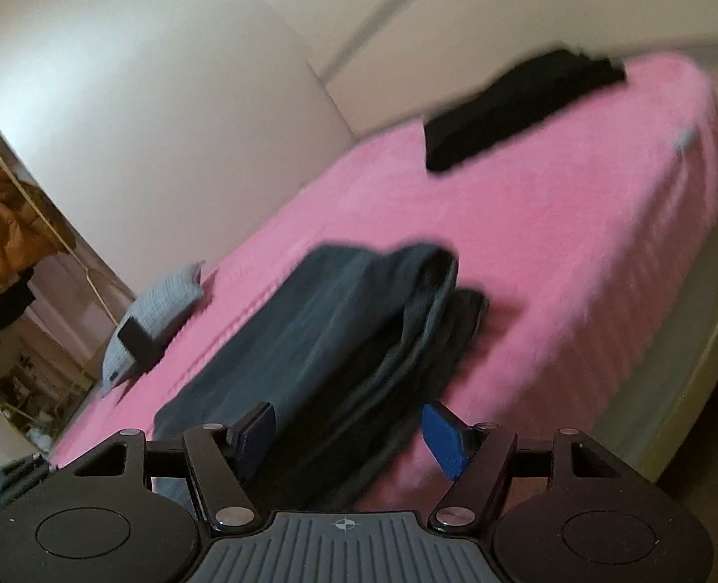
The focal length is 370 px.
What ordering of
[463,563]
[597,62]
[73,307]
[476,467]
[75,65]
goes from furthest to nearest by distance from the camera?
[73,307], [75,65], [597,62], [476,467], [463,563]

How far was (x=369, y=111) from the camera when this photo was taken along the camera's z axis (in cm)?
132.7

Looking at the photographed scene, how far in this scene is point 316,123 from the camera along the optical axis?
1.55 metres

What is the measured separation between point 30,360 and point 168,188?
55.08 inches

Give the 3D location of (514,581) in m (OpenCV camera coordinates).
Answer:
(0.023, 0.041, 0.038)

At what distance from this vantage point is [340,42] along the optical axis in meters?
1.09

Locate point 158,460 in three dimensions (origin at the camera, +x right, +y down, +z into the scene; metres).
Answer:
(-0.050, 0.041, 0.077)

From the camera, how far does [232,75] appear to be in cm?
133.6

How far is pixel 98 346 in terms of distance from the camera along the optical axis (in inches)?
69.52

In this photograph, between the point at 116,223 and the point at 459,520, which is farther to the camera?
the point at 116,223

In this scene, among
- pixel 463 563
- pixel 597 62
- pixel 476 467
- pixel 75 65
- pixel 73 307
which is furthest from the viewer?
pixel 73 307

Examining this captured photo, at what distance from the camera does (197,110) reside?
1.31 metres

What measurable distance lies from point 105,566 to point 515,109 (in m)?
0.62

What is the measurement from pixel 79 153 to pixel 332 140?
1.10 m

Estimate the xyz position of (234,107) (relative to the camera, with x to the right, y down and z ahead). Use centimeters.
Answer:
(-50.9, -78.0, 137.9)

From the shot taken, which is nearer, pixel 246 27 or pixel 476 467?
pixel 476 467

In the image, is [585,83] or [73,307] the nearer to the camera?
[585,83]

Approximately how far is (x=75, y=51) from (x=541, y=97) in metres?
1.70

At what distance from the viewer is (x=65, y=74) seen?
39.00 inches

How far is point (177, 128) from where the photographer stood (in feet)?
4.25

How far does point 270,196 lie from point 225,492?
1574 mm

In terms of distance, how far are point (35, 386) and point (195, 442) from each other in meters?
2.42

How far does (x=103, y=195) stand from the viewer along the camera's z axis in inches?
47.68
